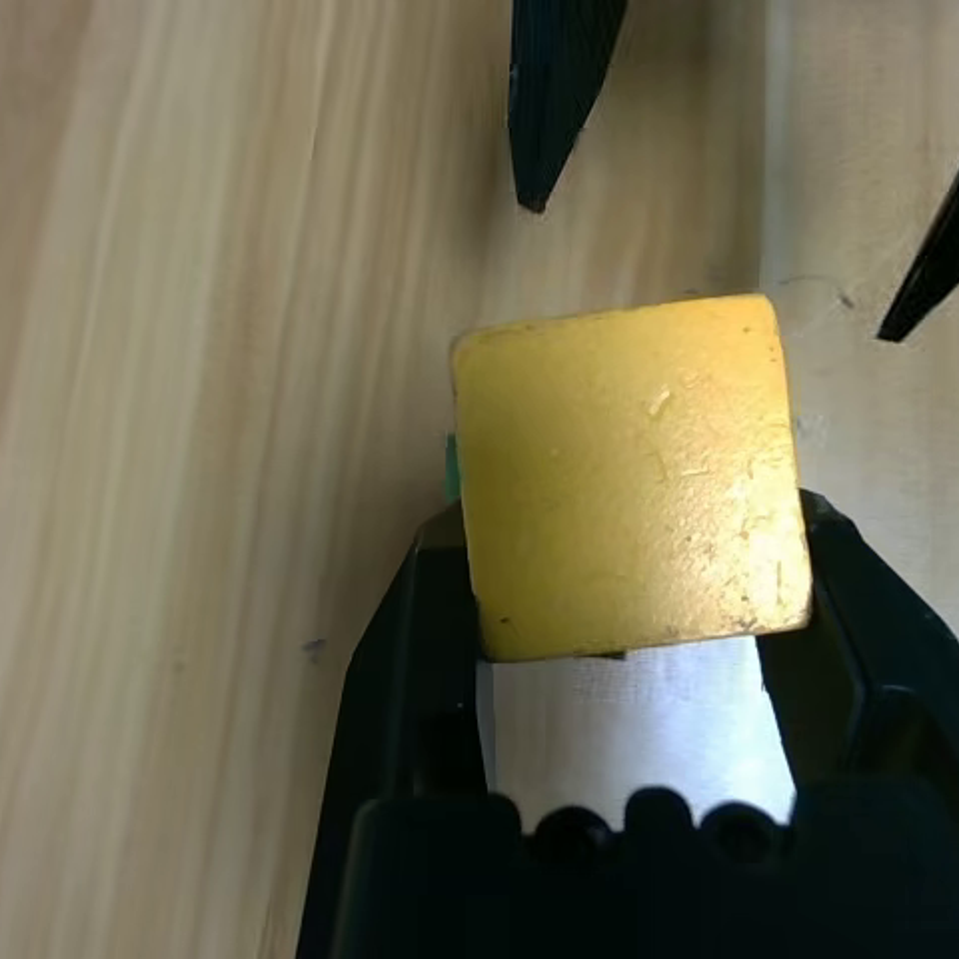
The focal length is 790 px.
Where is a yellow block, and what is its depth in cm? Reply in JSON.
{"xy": [626, 440], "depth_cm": 9.7}
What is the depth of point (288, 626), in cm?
21.6
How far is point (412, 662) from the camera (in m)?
0.088
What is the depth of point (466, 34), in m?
0.242
